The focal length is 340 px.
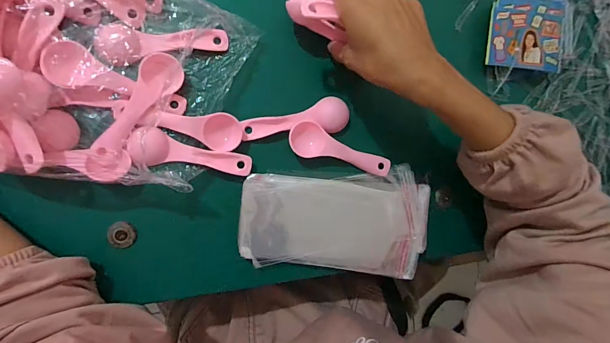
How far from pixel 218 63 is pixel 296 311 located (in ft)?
1.015

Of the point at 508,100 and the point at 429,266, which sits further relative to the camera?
the point at 429,266

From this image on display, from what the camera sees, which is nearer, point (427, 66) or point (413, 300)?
point (427, 66)

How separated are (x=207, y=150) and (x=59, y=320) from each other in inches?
6.84

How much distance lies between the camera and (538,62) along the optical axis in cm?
37.6

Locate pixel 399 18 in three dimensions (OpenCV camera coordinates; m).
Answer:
(0.072, -0.118, 0.258)

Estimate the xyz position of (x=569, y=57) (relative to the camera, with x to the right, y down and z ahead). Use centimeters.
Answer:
(31.6, -13.7, 40.3)

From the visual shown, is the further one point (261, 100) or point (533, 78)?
point (533, 78)

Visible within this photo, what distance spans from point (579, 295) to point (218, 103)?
0.336m

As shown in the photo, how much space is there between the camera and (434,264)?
1.829 ft

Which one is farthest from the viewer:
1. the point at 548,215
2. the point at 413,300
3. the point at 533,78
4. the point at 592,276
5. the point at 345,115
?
the point at 413,300

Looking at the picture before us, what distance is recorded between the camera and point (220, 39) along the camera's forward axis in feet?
1.062

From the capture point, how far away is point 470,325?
0.324 metres

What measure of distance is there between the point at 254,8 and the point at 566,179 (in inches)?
12.31

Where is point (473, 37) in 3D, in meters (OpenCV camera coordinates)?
(0.191, -0.152, 0.382)

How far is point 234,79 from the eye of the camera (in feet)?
1.080

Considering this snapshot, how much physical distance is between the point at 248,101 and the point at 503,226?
0.936ft

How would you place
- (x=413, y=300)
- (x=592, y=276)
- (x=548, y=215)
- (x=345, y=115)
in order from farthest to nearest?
(x=413, y=300)
(x=345, y=115)
(x=548, y=215)
(x=592, y=276)

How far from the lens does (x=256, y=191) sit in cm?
32.7

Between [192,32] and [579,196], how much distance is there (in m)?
0.362

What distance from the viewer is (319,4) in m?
0.284

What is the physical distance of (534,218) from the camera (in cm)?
30.1

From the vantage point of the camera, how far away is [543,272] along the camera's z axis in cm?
29.3
